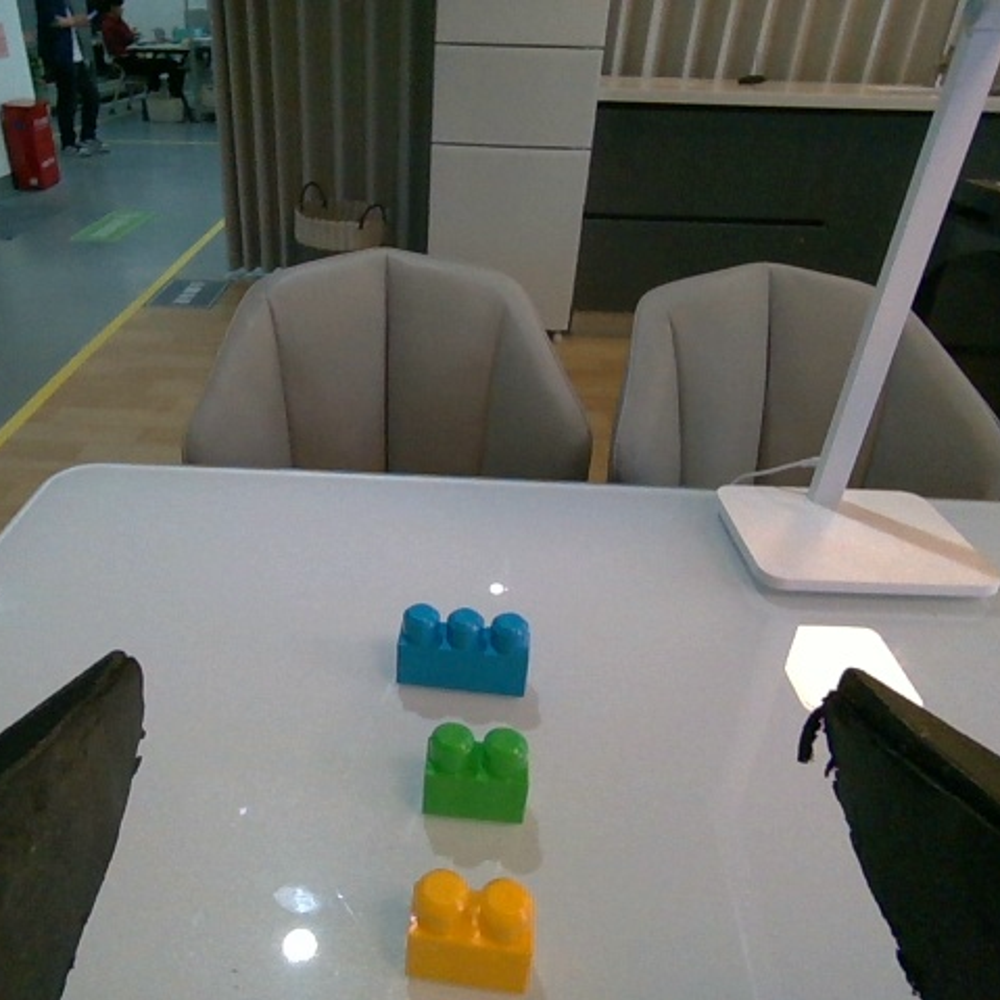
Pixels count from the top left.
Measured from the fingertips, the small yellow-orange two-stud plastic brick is 356 mm away.
